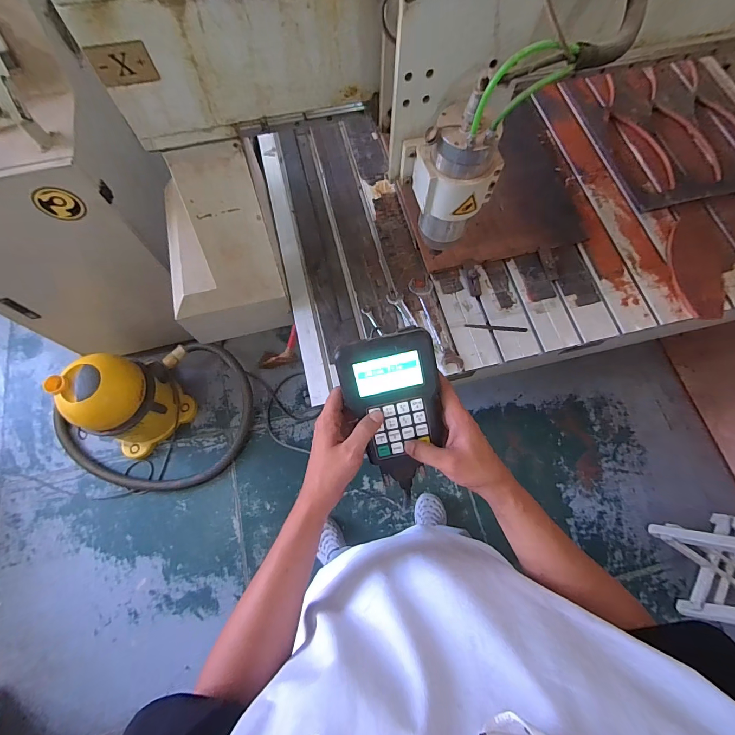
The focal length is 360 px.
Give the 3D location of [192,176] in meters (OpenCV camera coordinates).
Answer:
(-0.341, -0.370, 0.710)

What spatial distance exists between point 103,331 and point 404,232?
1321mm

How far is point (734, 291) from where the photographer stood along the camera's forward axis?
0.91 meters

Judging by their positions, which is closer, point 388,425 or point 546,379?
point 388,425

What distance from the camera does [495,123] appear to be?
20.09 inches

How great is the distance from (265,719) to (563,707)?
204mm

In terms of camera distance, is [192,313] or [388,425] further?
[192,313]

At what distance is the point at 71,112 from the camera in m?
0.84

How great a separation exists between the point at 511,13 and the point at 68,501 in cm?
194.1

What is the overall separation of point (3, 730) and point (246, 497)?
103.1cm

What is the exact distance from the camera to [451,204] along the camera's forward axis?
63.1 centimetres

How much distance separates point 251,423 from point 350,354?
1.24 meters

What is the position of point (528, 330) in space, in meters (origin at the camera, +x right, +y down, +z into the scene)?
(0.387, -0.088, 0.874)

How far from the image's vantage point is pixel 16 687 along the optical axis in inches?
48.83

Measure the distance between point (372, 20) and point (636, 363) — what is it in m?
1.65

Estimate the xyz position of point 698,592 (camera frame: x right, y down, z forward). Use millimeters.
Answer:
(1178, 802, 1288)

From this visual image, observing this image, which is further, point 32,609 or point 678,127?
point 32,609

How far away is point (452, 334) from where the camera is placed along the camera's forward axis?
87.3 cm

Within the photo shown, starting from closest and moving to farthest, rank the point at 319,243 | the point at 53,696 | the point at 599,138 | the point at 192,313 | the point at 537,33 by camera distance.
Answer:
the point at 537,33 → the point at 192,313 → the point at 319,243 → the point at 599,138 → the point at 53,696

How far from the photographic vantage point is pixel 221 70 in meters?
0.57

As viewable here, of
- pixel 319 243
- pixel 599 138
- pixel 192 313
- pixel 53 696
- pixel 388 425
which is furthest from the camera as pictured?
pixel 53 696

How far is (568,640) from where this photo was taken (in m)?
0.27

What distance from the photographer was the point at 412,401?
406 mm
